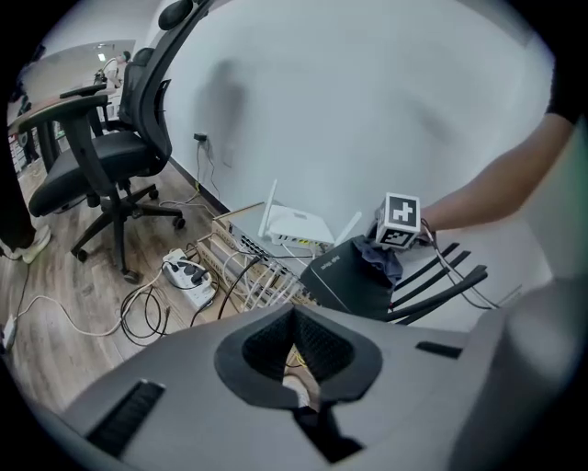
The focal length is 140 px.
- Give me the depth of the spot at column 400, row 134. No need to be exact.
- 26 centimeters
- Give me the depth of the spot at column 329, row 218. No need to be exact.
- 48 centimeters
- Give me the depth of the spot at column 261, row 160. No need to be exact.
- 51 centimeters
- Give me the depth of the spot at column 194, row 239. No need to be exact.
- 64 centimeters
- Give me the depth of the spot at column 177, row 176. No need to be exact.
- 94 centimeters
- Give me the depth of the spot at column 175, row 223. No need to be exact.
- 61 centimeters
